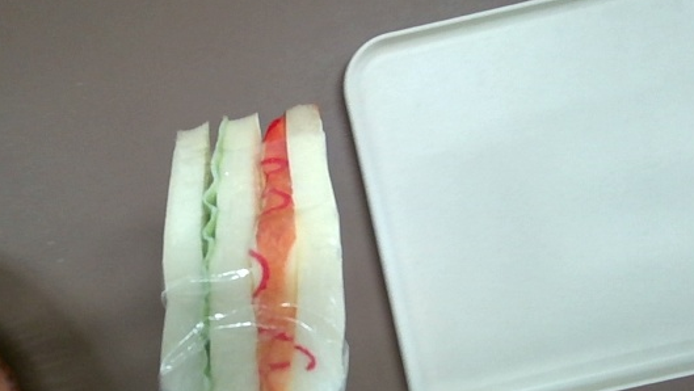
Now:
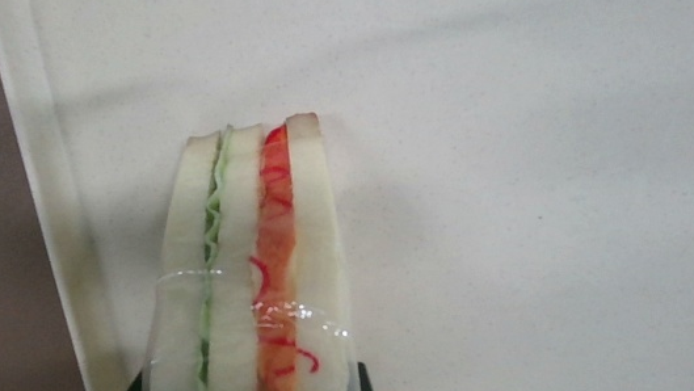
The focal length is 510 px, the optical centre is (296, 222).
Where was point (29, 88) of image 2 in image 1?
[357, 133]
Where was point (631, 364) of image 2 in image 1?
[688, 274]
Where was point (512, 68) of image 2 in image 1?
[607, 114]
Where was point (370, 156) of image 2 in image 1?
[535, 162]
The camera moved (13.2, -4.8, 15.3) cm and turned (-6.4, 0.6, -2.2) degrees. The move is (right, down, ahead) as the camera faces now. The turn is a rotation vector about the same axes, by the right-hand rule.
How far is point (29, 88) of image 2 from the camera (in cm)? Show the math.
In image 1: (357, 133)
Lens distortion: small
With the camera's turn undone = (357, 133) rotated by (6.4, -0.6, 2.2) degrees = (358, 75)
Shift in x = 358 − 29 = 329 px
Pixels from centre = 358 − 296 = 62 px
Depth = (focal length × move right − pixels from centre × move ahead) / shift = (510 × 13.2 − 62 × 15.3) / 329 = (6732 − 948.6) / 329 = 5783.4 / 329 = 17.6 cm
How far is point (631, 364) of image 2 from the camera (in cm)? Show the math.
In image 1: (688, 274)
Lens distortion: small
With the camera's turn undone = (688, 274) rotated by (6.4, -0.6, 2.2) degrees = (676, 231)
Shift in y = 231 − 364 = -133 px
Pixels from centre = 231 − 222 = 9 px
Depth = (focal length × move down − pixels from centre × move ahead) / shift = (510 × (-4.8) − 9 × 15.3) / (-133) = (-2448 − 137.7) / (-133) = -2585.7 / (-133) = 19.4 cm
